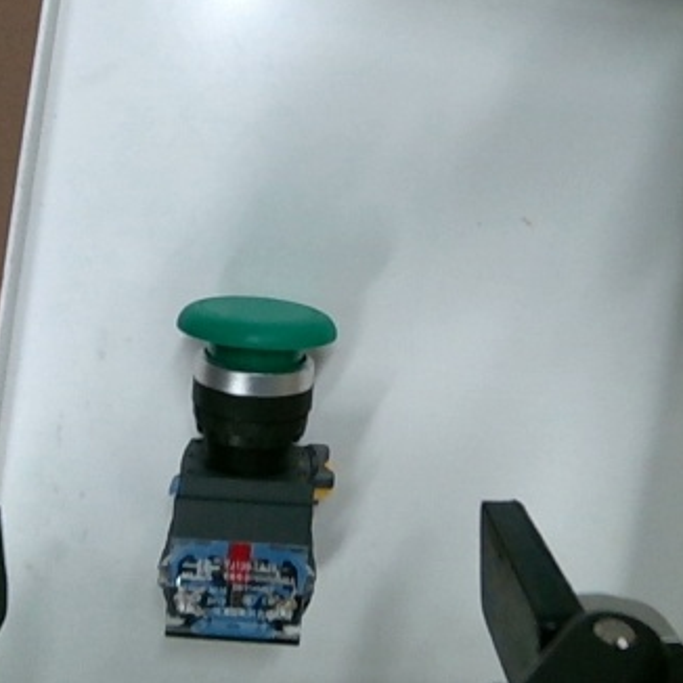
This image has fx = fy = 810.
### In this wrist-cam shot, should you move up or down to point straight at the green-capped button?
up

### How much more must the gripper move forward for its fingers to be level with the green-capped button in centimetres?
2.1 cm

